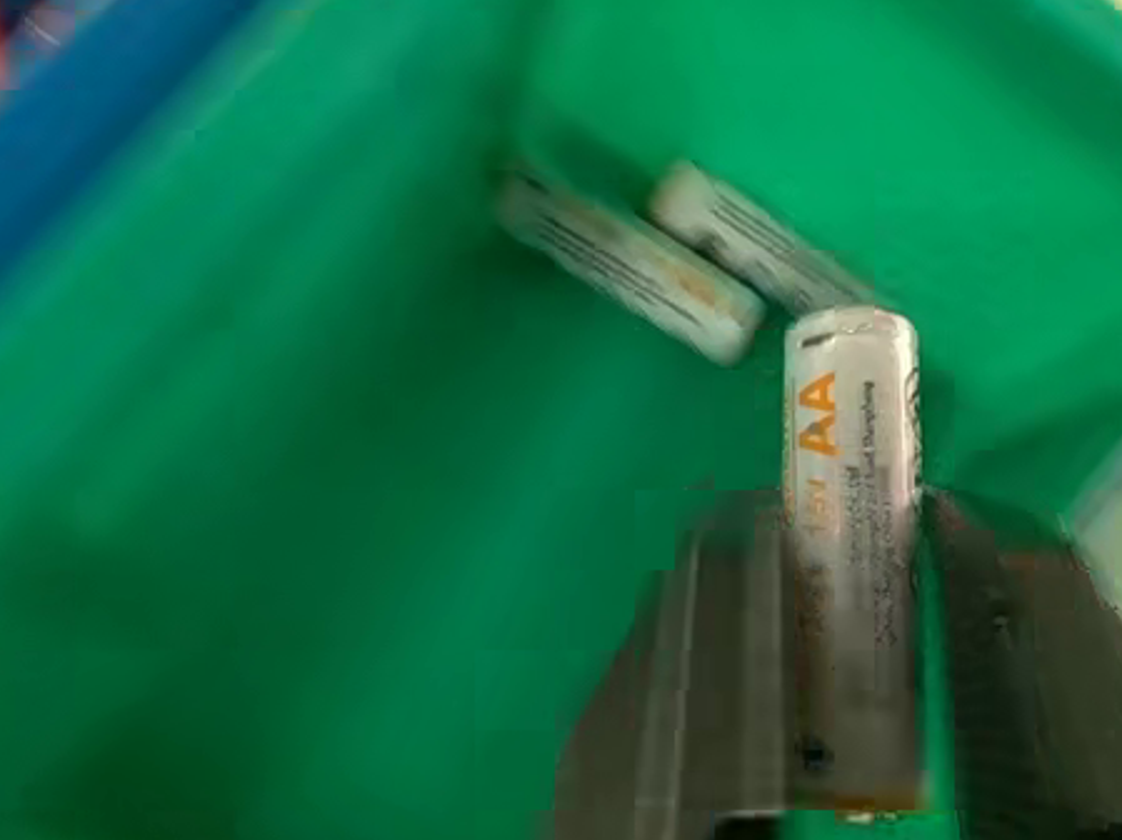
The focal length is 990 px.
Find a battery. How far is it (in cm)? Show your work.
Pixel: (850, 463)
Edge pixels: (848, 308), (857, 810)
Apparent span = √((857 - 848)² + (810 - 308)²) = 502 px
Real span ≈ 4.9 cm
Depth = focal length · real span / apparent span = 990 · 4.9 / 502 = 9.7 cm
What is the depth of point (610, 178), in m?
0.200
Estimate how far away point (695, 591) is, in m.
0.079
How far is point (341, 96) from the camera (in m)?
0.104
